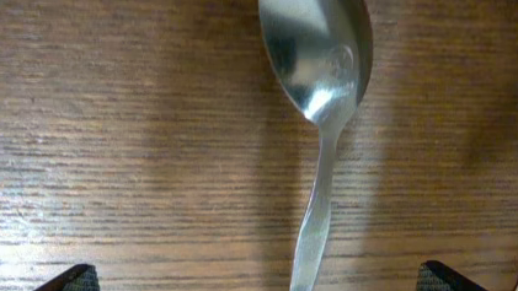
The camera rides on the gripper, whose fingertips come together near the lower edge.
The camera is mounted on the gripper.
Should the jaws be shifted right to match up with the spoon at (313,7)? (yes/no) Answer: Yes.
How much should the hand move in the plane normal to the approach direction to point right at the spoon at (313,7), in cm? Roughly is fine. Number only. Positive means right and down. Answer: 1, -6
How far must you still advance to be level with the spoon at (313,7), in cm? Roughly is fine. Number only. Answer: 2
